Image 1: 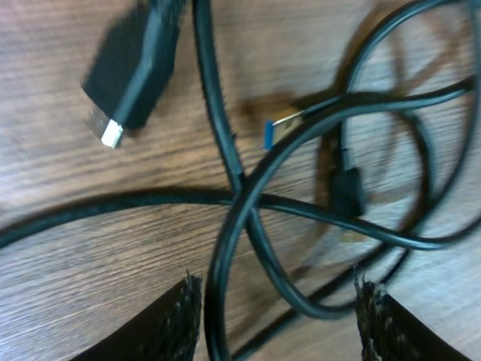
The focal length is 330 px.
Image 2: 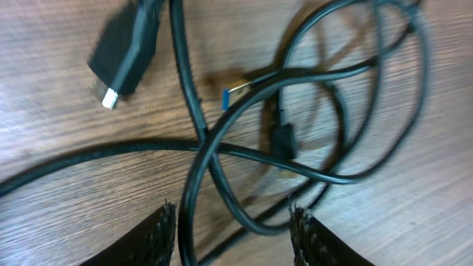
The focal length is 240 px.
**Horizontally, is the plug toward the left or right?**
Left

